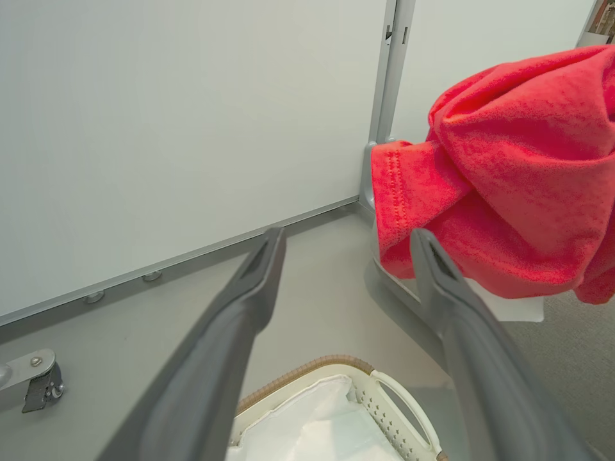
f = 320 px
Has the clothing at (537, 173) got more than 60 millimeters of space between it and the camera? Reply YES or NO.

YES

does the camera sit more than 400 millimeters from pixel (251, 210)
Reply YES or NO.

YES

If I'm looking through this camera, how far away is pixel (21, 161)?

457 millimeters

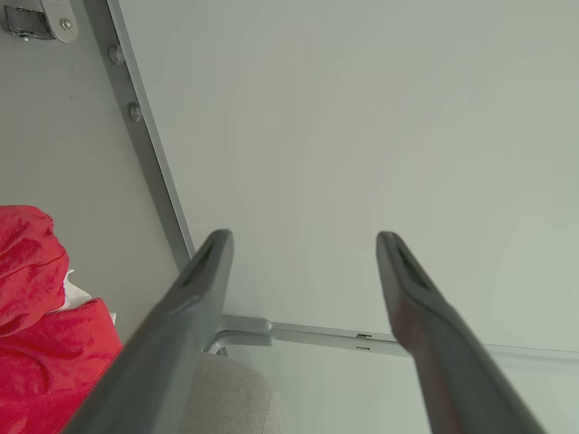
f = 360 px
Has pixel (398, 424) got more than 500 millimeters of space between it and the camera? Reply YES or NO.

YES

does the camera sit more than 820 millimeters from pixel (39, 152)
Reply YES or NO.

NO

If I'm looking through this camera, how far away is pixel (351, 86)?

557 millimeters

